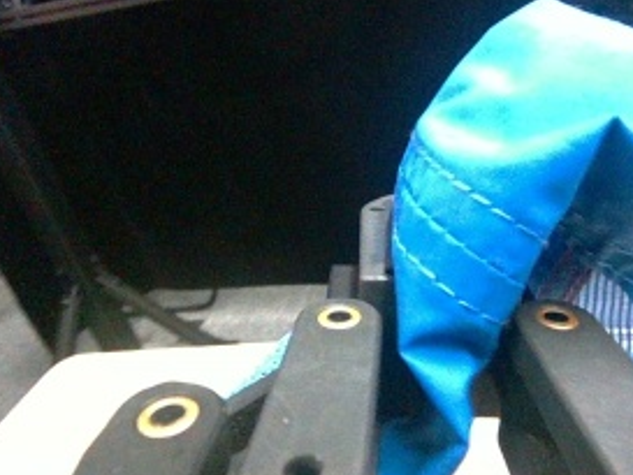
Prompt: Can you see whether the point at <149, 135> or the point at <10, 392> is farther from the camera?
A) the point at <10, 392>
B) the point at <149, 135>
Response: A

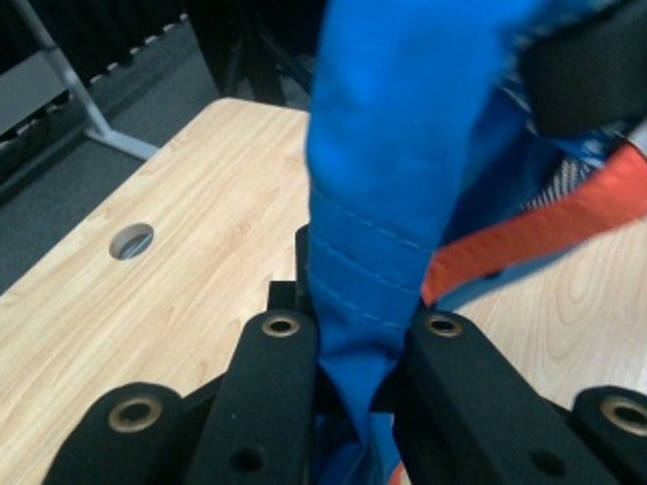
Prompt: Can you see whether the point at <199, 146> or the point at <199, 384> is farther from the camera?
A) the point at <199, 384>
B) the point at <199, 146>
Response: B

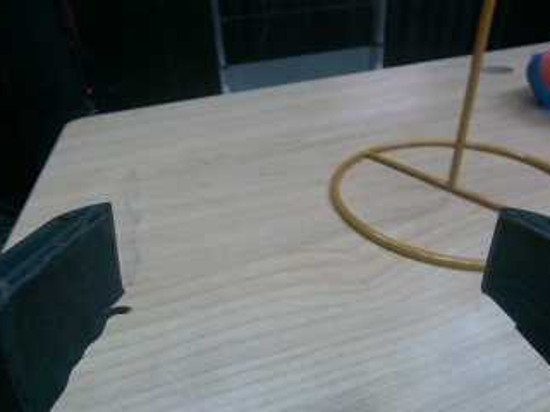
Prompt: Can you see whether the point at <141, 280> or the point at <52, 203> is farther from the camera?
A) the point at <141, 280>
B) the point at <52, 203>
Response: B

